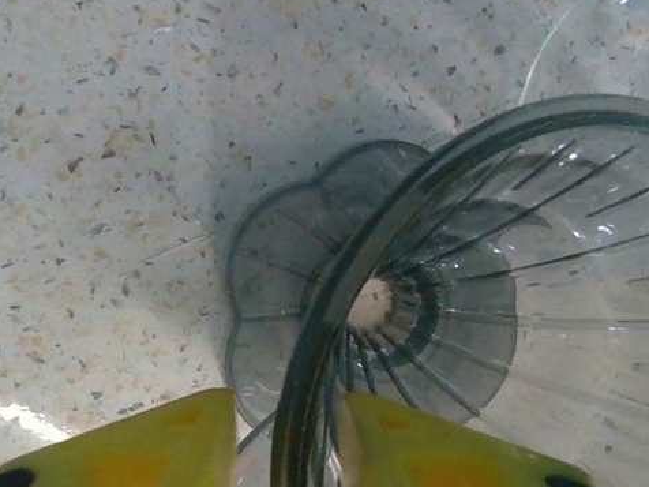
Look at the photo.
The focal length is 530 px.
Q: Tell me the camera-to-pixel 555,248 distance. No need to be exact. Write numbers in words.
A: one hundred seventy-nine millimetres
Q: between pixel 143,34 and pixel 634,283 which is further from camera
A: pixel 634,283
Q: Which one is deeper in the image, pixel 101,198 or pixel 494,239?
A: pixel 494,239
